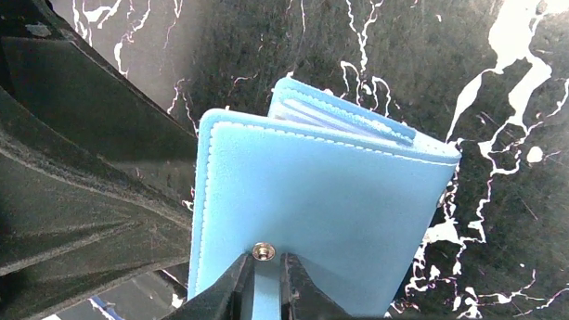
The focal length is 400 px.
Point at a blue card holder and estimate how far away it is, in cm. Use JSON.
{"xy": [321, 178], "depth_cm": 12.6}
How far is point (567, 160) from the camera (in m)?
0.12
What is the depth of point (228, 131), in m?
0.13
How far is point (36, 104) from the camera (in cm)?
14.8
